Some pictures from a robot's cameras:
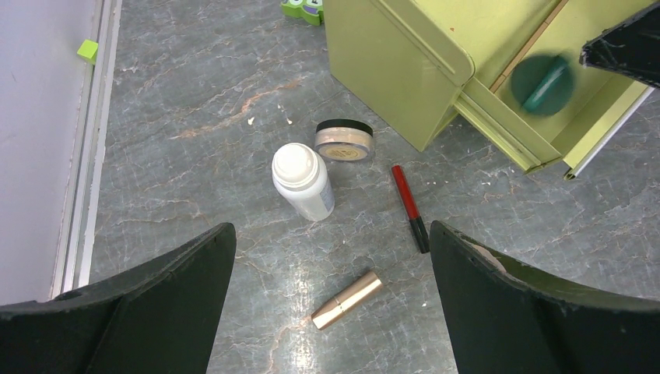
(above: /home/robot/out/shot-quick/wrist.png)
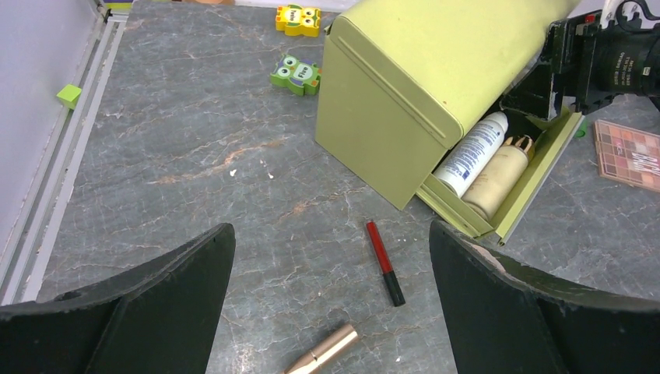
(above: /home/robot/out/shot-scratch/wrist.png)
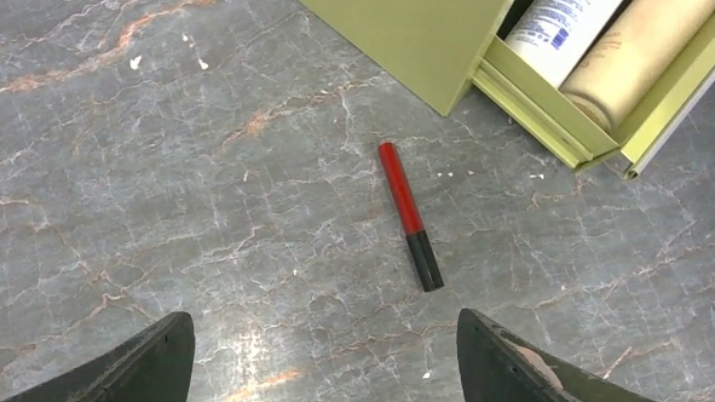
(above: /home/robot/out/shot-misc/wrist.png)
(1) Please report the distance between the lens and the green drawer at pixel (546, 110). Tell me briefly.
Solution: I'd estimate 30.6 centimetres.
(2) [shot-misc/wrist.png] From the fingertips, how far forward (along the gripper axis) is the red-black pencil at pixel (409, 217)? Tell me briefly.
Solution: Something like 15.1 centimetres.
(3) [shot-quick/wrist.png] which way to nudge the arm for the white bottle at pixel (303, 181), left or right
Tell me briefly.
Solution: For the white bottle at pixel (303, 181), it's left.
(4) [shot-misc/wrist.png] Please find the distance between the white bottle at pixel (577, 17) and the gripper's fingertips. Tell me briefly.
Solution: About 25.9 centimetres from the white bottle at pixel (577, 17).
